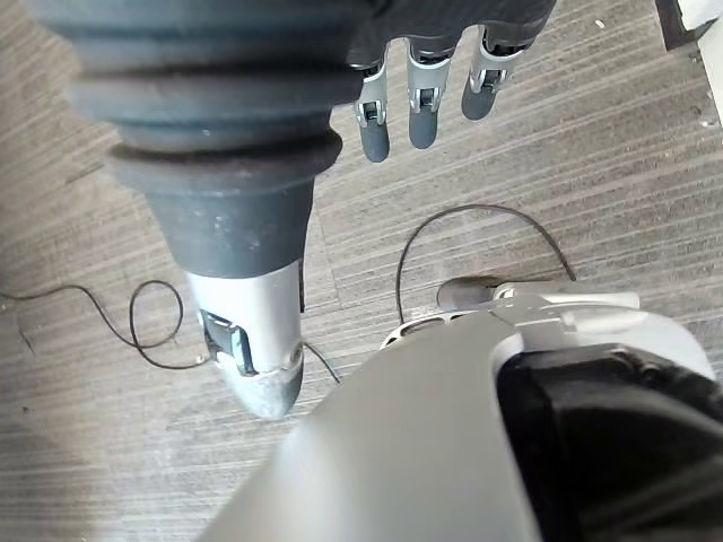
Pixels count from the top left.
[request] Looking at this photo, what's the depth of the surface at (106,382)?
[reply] 86.6 cm
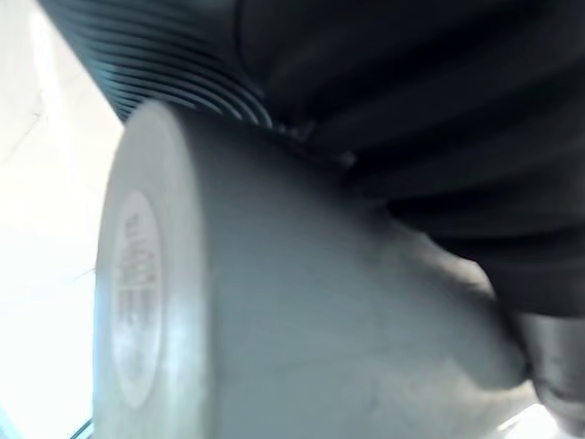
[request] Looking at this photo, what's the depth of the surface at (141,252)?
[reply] 6.5 cm
